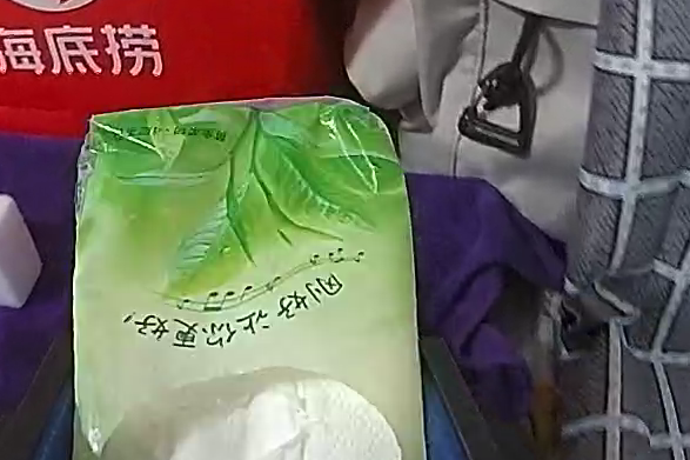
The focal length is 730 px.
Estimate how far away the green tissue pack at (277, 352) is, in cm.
10.7
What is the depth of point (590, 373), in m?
0.24
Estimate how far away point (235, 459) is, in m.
0.10
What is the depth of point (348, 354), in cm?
10.2
